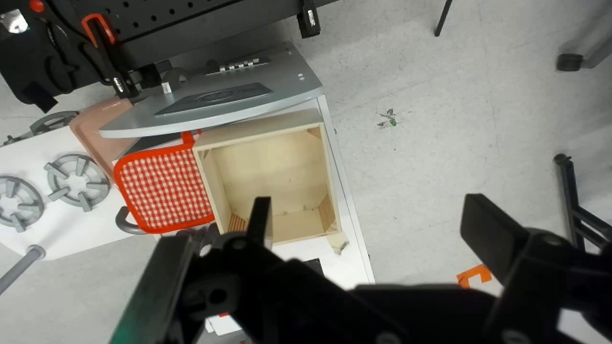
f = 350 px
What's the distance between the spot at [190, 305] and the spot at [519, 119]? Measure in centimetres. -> 145.6 cm
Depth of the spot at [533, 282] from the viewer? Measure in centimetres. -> 8.9 cm
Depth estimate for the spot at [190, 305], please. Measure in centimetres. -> 10.7 cm
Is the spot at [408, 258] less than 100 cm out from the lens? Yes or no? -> No
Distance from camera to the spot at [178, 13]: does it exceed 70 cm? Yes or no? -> No
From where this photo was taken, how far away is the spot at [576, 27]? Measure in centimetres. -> 116.0 cm
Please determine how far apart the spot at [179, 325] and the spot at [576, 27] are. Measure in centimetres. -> 150.8 cm
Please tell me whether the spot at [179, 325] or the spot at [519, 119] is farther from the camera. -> The spot at [519, 119]
